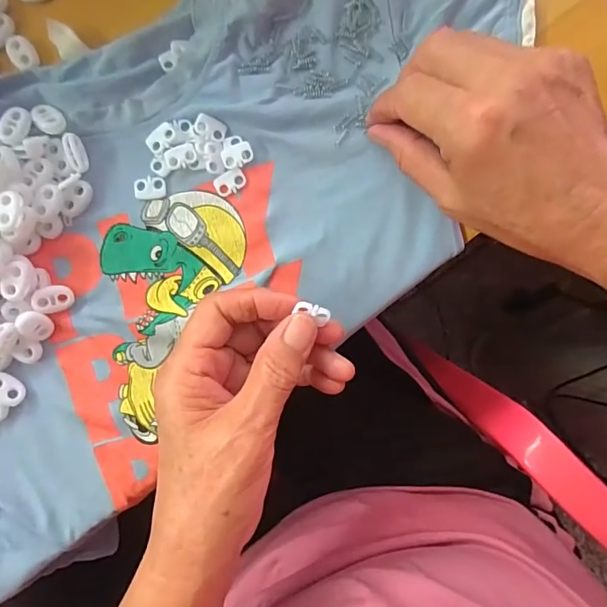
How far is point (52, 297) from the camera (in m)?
0.261
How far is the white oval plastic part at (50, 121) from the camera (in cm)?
26.0
